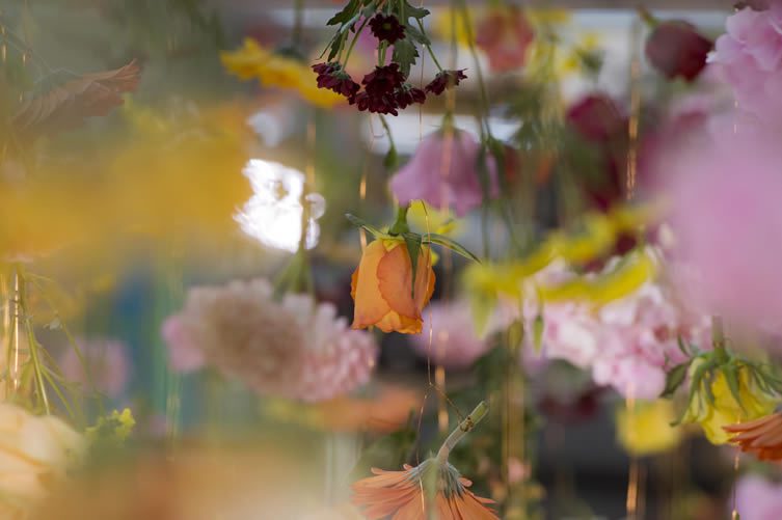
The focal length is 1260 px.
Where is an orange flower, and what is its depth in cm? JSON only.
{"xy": [392, 288], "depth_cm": 63.7}
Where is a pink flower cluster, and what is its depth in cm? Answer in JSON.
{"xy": [270, 341], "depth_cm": 87.4}
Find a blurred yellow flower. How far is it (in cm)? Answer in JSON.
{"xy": [277, 73], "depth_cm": 83.4}
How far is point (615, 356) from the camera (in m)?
0.889
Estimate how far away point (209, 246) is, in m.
0.860
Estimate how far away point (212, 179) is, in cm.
82.4
